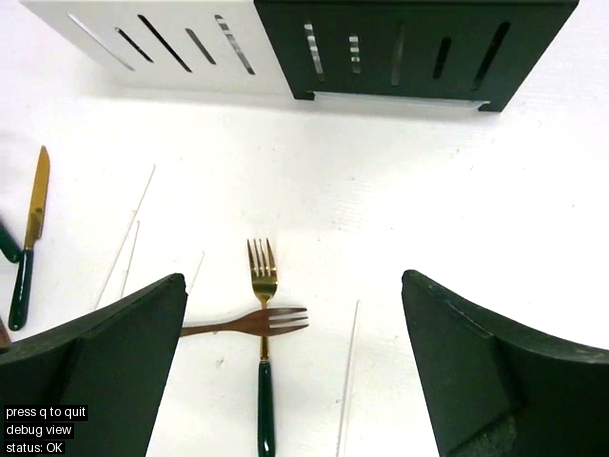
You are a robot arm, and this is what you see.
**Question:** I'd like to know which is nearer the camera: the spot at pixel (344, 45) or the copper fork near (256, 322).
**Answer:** That's the spot at pixel (344, 45).

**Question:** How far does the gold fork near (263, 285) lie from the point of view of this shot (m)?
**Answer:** Roughly 0.342 meters.

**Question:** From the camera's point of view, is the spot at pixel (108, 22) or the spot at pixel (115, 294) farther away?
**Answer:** The more distant is the spot at pixel (115, 294).

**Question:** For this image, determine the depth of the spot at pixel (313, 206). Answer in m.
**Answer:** It's 0.346 meters away.

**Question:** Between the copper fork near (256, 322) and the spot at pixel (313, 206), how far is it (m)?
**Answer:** approx 0.116 meters

